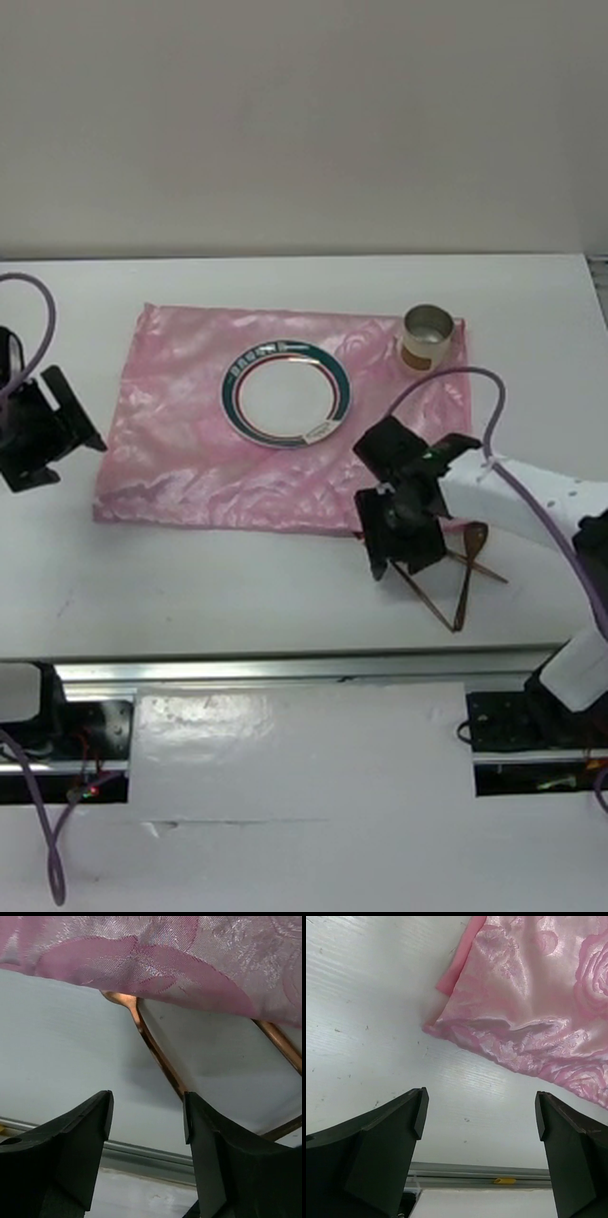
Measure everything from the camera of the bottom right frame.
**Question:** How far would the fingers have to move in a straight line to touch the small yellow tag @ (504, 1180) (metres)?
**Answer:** 0.352 metres

